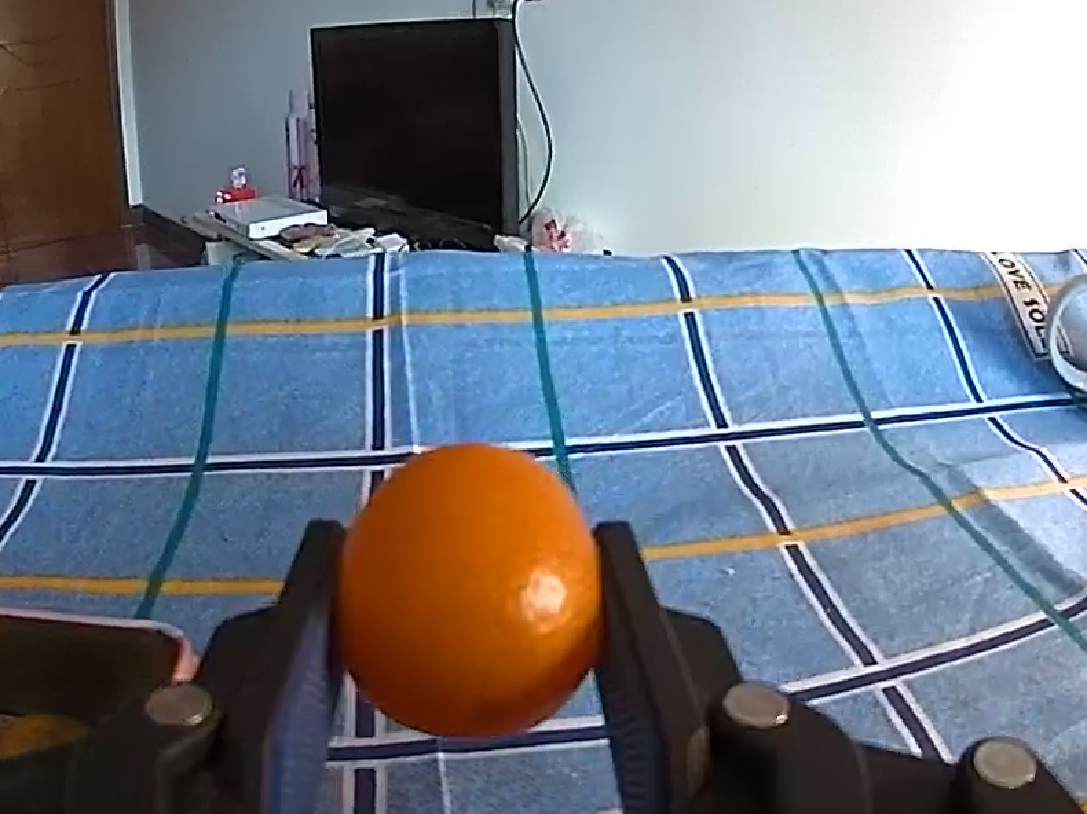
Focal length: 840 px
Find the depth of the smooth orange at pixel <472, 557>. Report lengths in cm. around 9.7cm
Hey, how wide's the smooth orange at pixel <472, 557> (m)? around 0.032m
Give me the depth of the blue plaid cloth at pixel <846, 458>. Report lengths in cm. around 35.0cm
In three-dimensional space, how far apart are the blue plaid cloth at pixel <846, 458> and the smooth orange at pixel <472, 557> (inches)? around 12.1in
